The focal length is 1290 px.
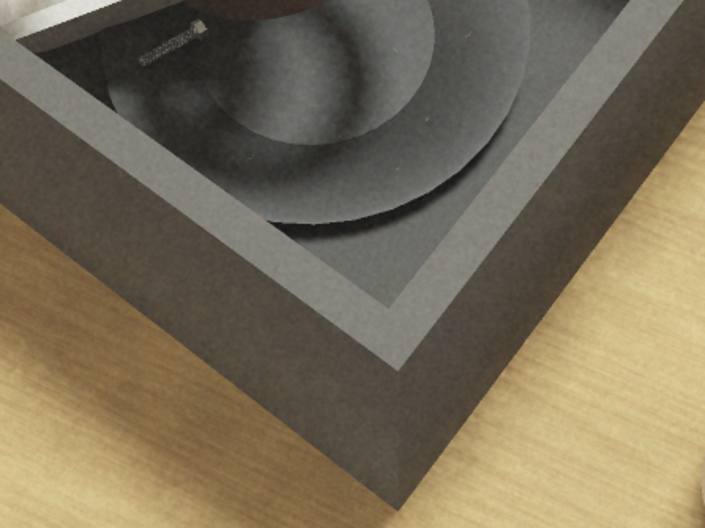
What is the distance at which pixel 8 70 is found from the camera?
318mm

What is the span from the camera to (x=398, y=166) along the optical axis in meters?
0.529

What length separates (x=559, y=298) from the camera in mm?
524

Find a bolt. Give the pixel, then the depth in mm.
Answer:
[175,43], 548 mm

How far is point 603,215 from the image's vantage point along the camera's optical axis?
476 mm

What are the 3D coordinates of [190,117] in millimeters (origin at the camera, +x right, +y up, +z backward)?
(-69, 62, -541)

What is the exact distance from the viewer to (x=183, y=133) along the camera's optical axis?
1.762ft

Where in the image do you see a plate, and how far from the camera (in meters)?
(341, 66), 0.553 meters

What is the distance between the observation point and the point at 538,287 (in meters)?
0.438

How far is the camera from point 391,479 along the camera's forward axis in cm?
43.9

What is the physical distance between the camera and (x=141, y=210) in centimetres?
33.8
